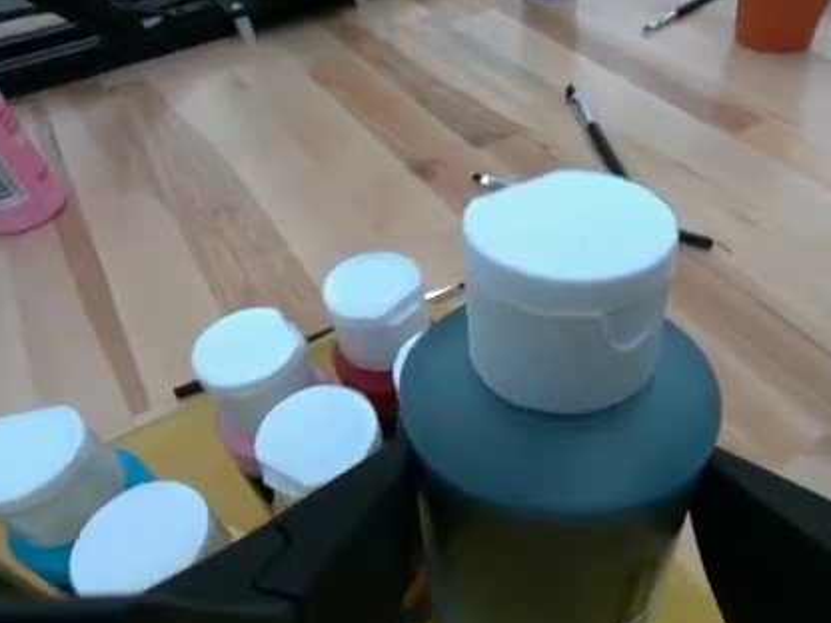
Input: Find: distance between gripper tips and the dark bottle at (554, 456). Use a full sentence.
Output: The dark bottle at (554, 456) is located 2.3 cm from the end effector's fingertips.
